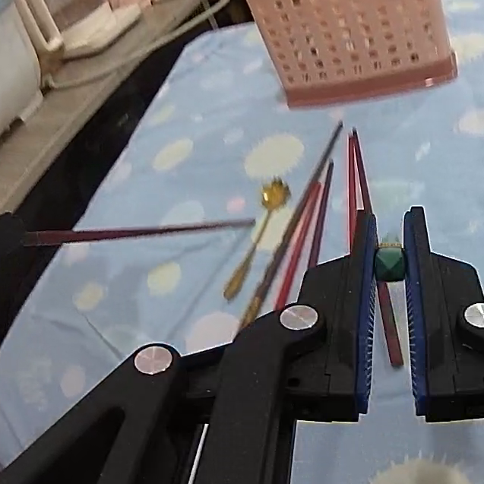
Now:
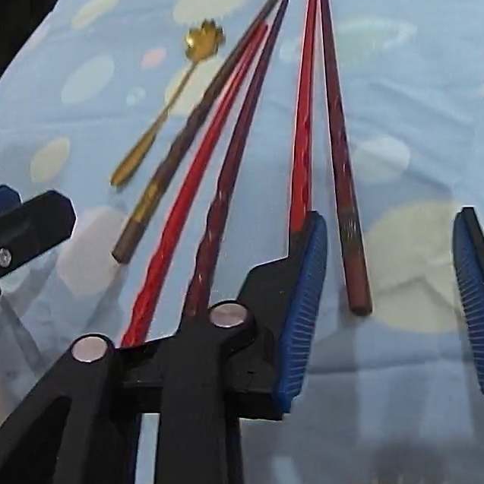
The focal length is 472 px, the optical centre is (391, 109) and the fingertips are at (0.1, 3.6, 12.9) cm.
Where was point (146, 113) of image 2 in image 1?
[239, 249]
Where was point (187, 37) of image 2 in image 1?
[262, 192]
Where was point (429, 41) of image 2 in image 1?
[433, 195]
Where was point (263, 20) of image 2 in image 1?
[317, 179]
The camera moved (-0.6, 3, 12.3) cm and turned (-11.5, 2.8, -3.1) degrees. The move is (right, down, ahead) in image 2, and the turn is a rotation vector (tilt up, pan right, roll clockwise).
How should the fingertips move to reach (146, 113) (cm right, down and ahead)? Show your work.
Match in image 1: (239, 249)
Lens distortion: too large to triangulate
Depth by eye ≈ 23.9 cm
Right of the camera ≈ -13.8 cm
Down from the camera ≈ 0.2 cm
From the fingertips = (right, down, depth) - fingertips = (-13.8, 0.2, 23.9) - (0.1, 3.6, 12.9) = (-13.9, -3.4, 11.0) cm
Between the fingers? no
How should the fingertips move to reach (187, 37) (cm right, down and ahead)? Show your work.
Match in image 1: (262, 192)
Lens distortion: too large to triangulate
Depth by eye ≈ 26.8 cm
Right of the camera ≈ -12.5 cm
Down from the camera ≈ -4.4 cm
From the fingertips = (right, down, depth) - fingertips = (-12.5, -4.4, 26.8) - (0.1, 3.6, 12.9) = (-12.6, -8.0, 13.9) cm
Between the fingers? no
